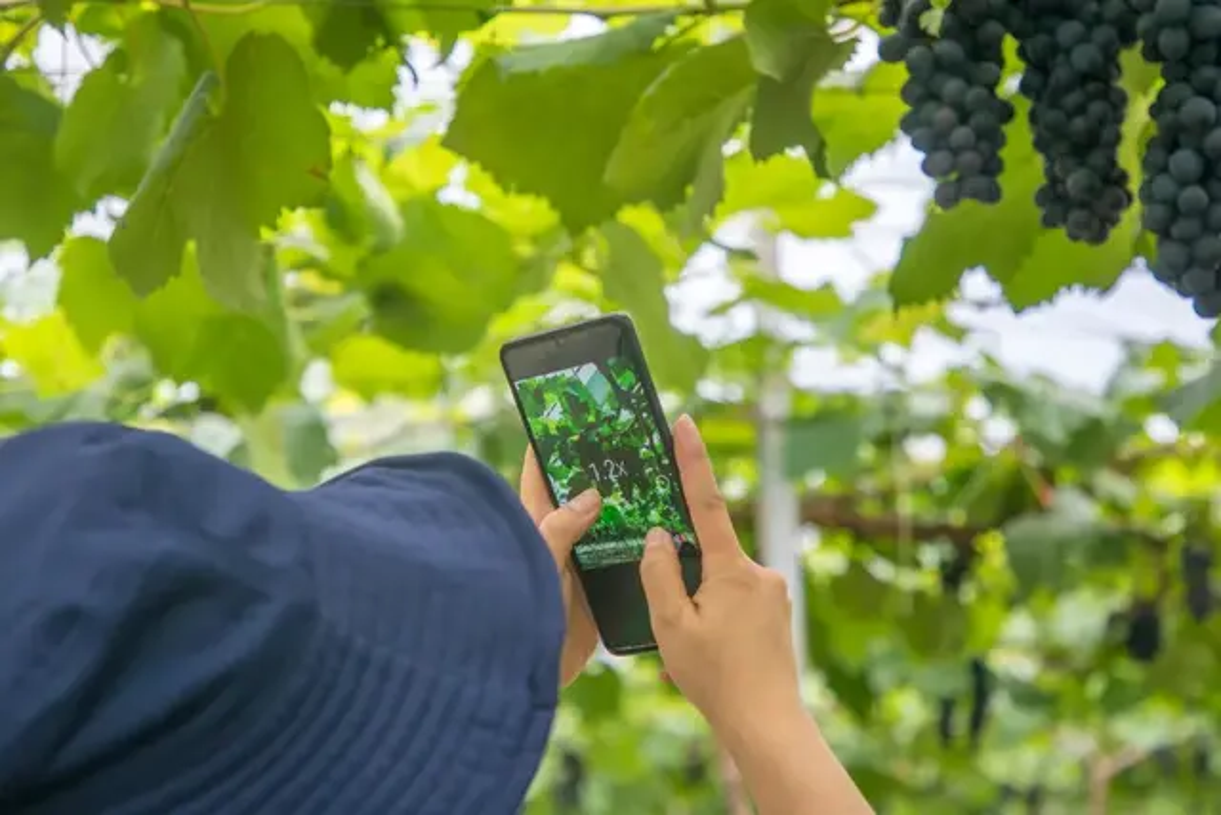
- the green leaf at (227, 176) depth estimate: 127.7 centimeters
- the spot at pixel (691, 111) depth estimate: 121.0 centimeters
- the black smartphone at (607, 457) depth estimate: 105.8 centimeters
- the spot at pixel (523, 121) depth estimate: 128.4 centimeters
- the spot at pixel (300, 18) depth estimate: 134.3 centimeters
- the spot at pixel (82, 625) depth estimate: 78.9 centimeters
